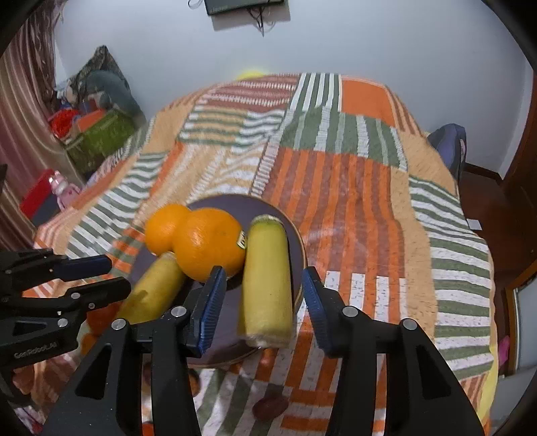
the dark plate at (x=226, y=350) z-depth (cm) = 14.2
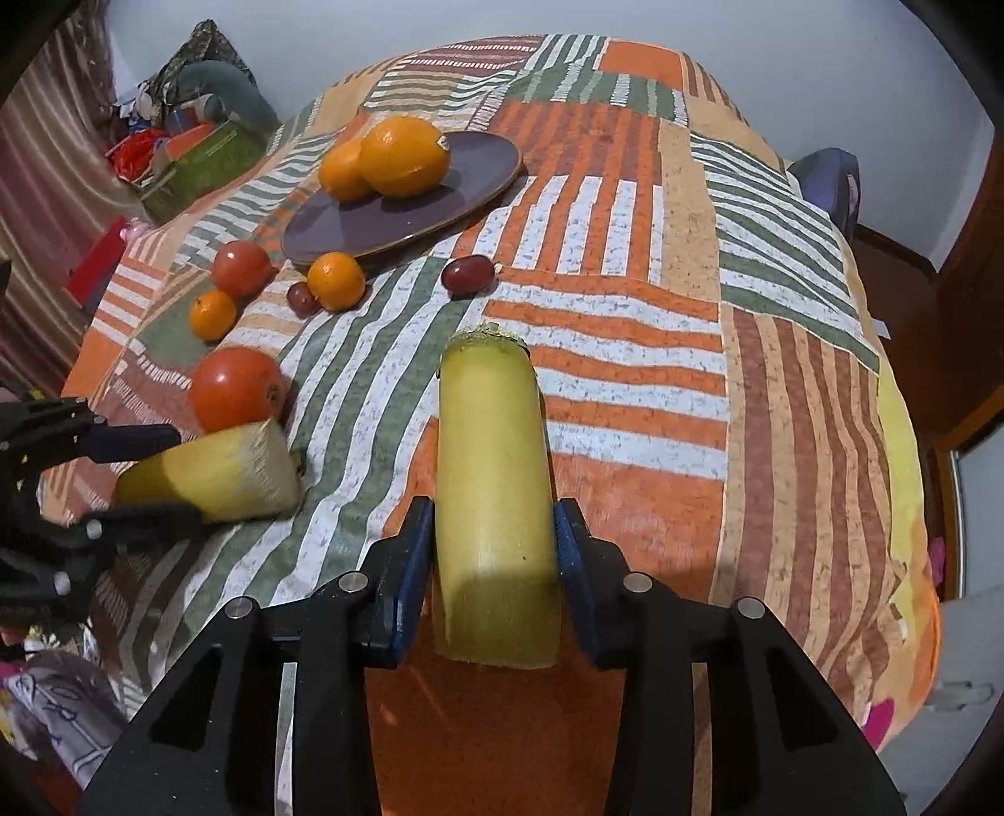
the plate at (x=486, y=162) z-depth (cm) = 25.1
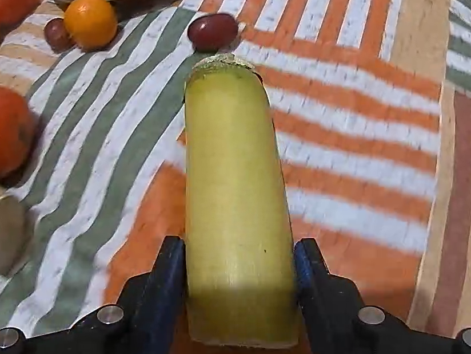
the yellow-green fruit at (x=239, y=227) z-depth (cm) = 10.9
